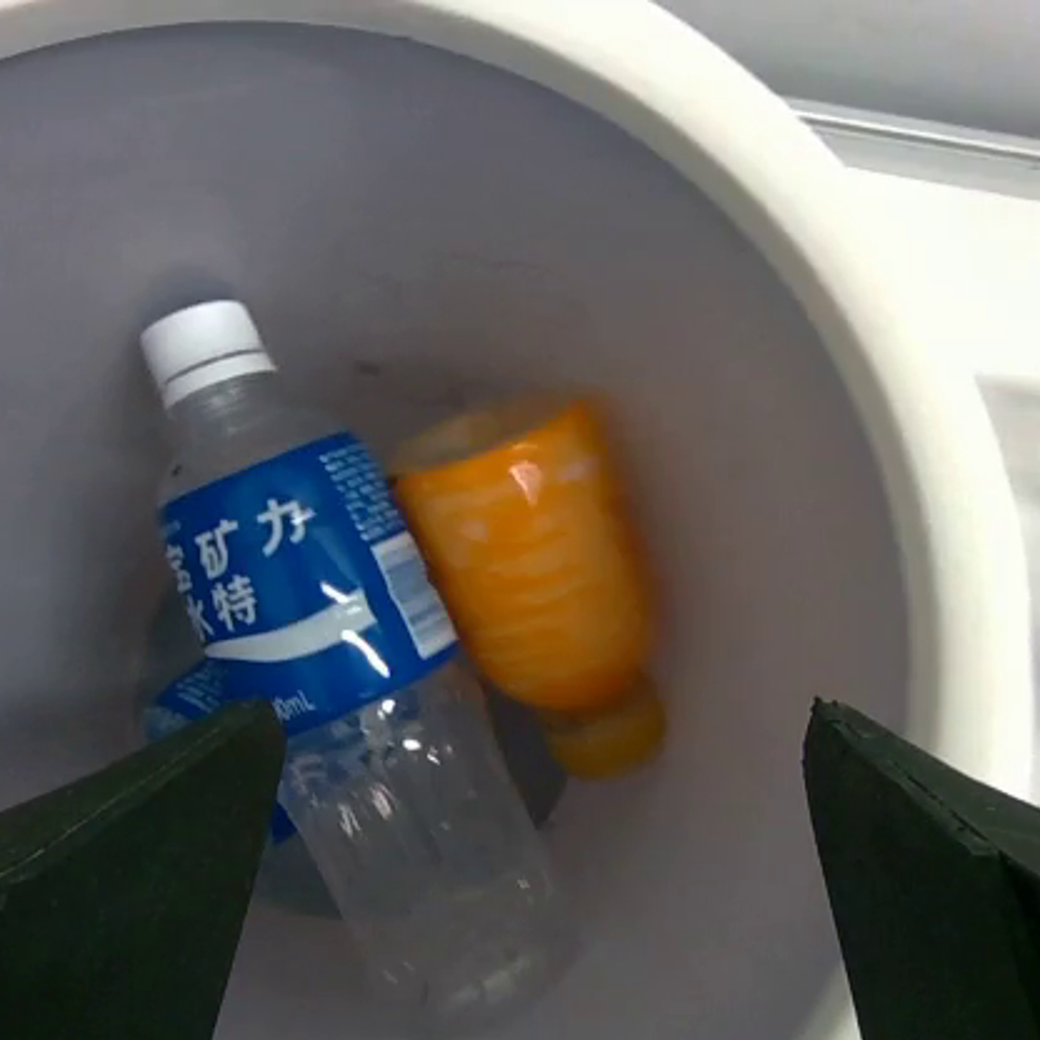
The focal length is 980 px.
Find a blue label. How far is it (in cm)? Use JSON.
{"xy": [313, 606], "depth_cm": 24.4}
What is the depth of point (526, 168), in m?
0.206
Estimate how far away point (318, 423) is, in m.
0.261
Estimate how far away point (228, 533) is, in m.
0.243
